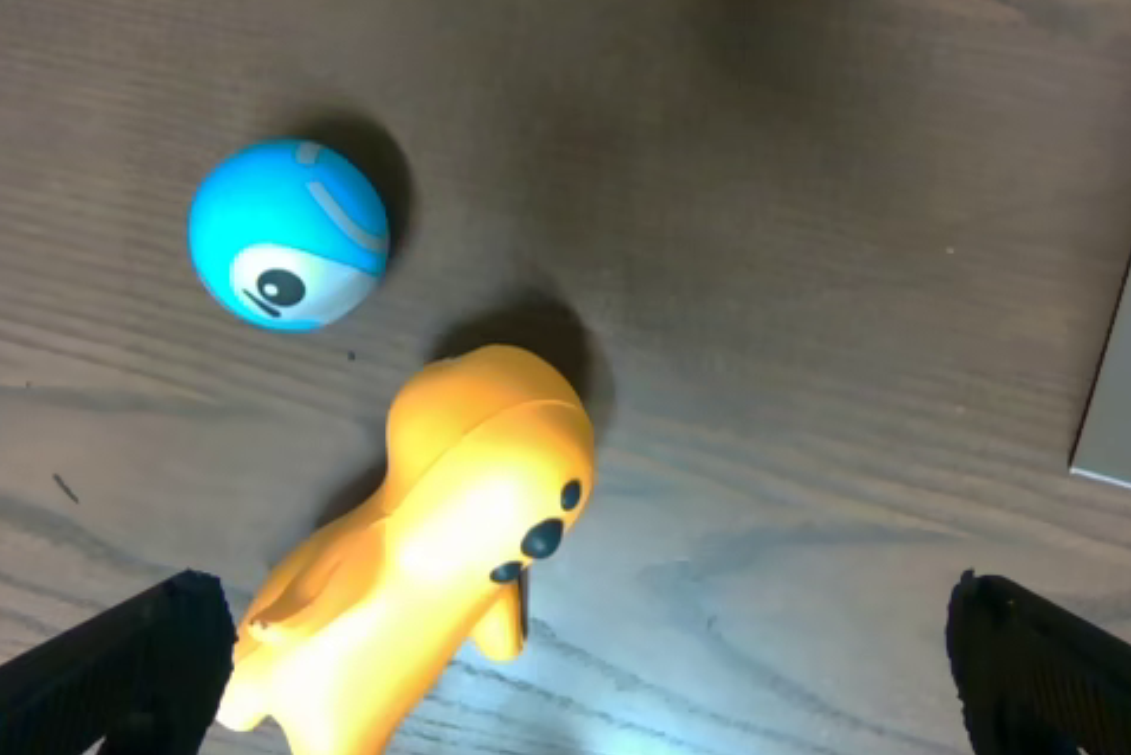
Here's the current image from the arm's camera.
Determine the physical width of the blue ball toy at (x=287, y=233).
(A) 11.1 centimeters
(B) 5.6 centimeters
(B)

